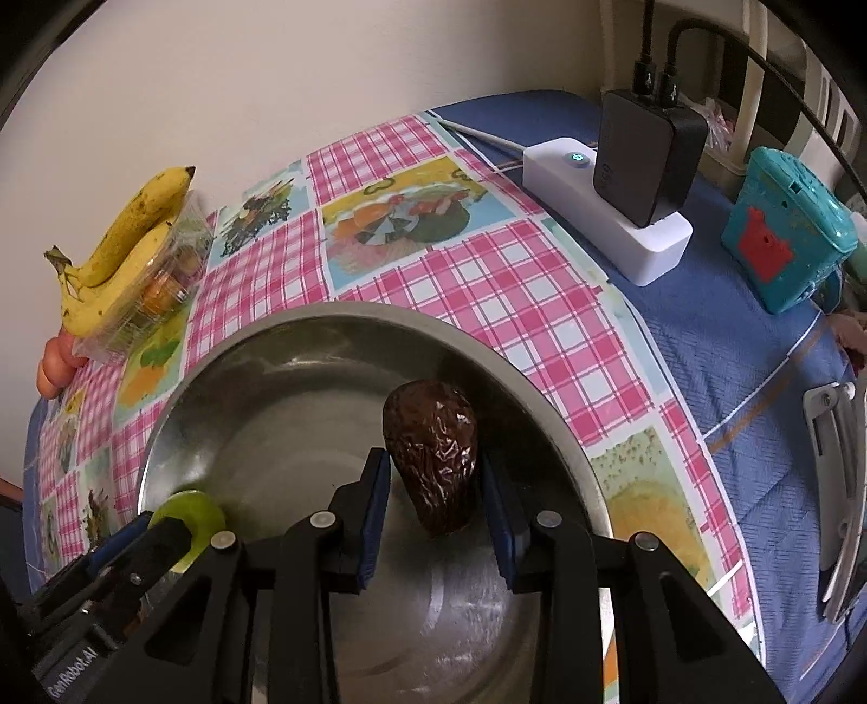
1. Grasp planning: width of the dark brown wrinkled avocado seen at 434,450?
~30 millimetres
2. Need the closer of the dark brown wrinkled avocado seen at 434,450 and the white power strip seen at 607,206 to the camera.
the dark brown wrinkled avocado
